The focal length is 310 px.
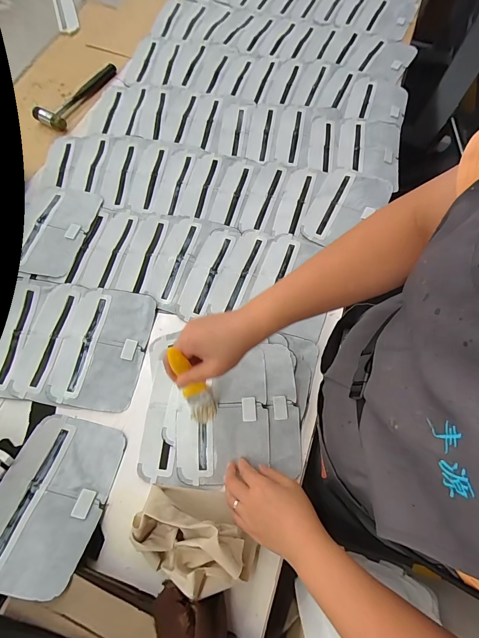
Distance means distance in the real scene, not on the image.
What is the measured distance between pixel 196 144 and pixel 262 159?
14.6cm

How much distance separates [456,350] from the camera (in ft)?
0.57

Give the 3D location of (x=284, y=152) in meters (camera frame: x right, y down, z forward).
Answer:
(0.096, -0.351, 0.659)

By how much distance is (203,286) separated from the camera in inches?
21.49

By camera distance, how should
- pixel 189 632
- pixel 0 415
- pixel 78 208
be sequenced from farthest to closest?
1. pixel 78 208
2. pixel 0 415
3. pixel 189 632

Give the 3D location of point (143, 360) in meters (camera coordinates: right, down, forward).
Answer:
(-0.152, 0.066, 0.497)

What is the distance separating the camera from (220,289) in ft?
1.77

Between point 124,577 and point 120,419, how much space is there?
7.56 inches

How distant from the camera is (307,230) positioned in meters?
0.58

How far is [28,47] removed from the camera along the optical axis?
862 millimetres

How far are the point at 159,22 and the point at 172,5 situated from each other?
8.2 centimetres

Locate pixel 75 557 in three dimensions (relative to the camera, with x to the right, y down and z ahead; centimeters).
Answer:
(-19.4, 28.1, 37.0)

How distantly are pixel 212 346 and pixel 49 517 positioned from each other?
1.019ft

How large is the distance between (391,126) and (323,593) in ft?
2.69

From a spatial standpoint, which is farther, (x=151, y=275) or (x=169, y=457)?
(x=151, y=275)

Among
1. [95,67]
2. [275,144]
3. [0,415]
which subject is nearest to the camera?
[0,415]

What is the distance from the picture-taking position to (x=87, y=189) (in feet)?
2.03

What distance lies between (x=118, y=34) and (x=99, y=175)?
1.625 ft

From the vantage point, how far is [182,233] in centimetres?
58.4

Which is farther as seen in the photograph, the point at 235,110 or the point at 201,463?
the point at 235,110

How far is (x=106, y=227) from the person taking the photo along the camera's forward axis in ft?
1.93

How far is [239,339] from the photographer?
33.3 centimetres

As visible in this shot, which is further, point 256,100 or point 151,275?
point 256,100
